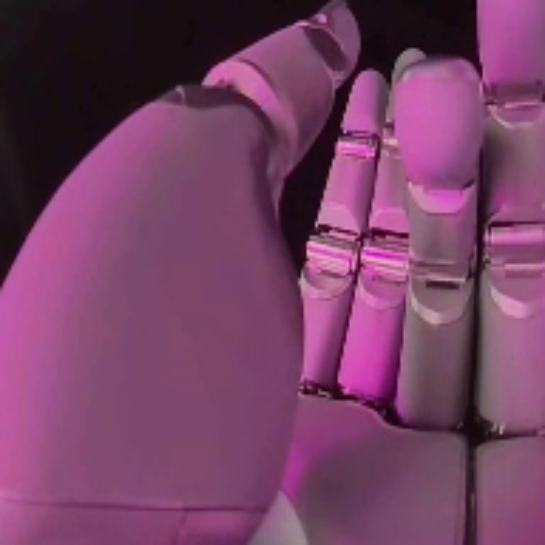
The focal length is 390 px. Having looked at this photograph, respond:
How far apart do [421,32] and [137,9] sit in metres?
0.512

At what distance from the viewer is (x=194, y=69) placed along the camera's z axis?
587 millimetres

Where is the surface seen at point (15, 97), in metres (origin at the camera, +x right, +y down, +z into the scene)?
(-0.545, -0.271, 0.670)

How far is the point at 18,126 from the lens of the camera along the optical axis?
2.168 ft

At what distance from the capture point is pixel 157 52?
607 millimetres

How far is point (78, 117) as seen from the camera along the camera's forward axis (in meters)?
0.629

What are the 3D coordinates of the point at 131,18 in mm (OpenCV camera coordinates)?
(-267, -373, 627)

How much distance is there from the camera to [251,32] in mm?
574

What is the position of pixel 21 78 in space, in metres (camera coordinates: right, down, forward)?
(-0.540, -0.309, 0.673)

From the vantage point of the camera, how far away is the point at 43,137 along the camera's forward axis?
0.642m

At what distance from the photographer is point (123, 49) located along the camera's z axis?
0.623m

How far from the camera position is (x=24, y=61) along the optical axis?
678 mm

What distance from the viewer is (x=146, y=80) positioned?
23.81 inches

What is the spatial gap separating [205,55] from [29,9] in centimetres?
50.3
